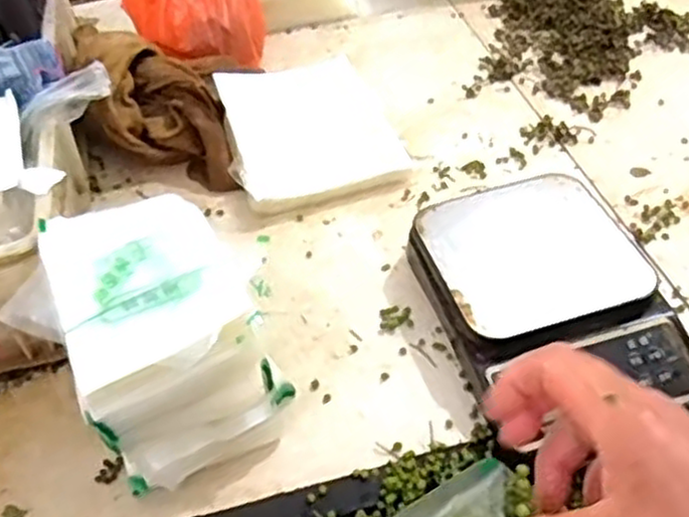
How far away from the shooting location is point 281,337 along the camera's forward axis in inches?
23.27

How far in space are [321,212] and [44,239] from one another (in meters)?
0.267

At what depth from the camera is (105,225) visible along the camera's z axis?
0.510 m

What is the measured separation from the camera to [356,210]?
0.694m

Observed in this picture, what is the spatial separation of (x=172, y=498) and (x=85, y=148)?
42.0 cm

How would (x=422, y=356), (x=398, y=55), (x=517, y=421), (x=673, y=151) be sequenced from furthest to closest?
(x=398, y=55) > (x=673, y=151) > (x=422, y=356) > (x=517, y=421)

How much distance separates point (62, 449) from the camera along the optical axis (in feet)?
1.765

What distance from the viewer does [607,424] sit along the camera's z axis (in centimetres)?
28.7

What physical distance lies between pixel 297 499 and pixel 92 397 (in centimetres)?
15.2

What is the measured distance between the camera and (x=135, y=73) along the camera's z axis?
749 millimetres

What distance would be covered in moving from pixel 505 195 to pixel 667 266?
144 mm

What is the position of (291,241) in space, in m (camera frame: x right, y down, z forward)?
(-0.047, -0.015, 0.666)

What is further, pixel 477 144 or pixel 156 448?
pixel 477 144

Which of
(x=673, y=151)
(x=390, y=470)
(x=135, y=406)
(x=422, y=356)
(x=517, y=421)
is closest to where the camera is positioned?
(x=517, y=421)

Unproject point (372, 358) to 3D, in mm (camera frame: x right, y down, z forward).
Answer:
(22, 76, 574)

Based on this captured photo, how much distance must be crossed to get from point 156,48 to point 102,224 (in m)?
0.346

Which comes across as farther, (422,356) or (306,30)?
(306,30)

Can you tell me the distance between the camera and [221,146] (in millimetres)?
723

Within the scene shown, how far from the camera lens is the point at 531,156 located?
0.729 m

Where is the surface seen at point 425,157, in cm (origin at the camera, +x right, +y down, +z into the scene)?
(8.0, -9.9, 73.3)

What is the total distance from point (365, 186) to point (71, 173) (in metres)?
0.277

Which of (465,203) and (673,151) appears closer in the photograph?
(465,203)

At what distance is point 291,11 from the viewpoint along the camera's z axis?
937mm
